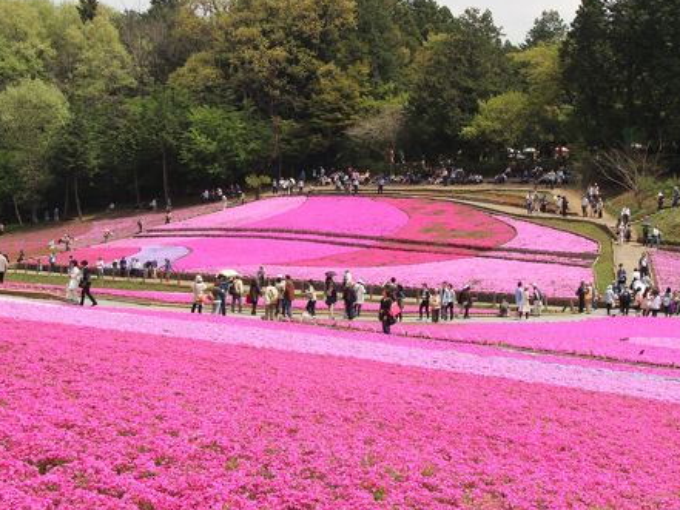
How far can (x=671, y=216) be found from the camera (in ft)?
176

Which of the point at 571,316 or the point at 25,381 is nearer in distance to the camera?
the point at 25,381

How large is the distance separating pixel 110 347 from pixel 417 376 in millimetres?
6843

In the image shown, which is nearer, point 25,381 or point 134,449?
point 134,449

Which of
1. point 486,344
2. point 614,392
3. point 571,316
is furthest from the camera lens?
point 571,316

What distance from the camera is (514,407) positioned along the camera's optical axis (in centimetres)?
1723

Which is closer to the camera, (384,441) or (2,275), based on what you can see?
(384,441)

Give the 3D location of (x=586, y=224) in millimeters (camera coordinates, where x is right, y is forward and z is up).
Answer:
(16240, 56632, 2020)

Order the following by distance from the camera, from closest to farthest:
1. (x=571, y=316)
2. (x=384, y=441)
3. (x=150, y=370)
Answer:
(x=384, y=441) < (x=150, y=370) < (x=571, y=316)

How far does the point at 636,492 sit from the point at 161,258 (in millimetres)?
48295

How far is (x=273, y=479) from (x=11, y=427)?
3.68 m

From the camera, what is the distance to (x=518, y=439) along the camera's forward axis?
1464 centimetres

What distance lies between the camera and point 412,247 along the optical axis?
187 feet

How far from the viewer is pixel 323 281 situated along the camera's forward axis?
46.1 meters

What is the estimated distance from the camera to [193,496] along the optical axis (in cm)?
1050

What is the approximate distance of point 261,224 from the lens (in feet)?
223

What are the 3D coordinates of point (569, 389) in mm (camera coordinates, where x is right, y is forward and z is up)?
(5438, 20497, -3177)

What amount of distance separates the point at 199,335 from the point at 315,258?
1240 inches

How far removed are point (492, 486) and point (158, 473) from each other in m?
4.52

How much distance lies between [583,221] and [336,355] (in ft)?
126

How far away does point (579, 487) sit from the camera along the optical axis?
12431 millimetres

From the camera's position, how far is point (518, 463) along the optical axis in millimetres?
13305

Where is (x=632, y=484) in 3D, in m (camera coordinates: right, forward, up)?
(4.36, 12.86, -3.42)
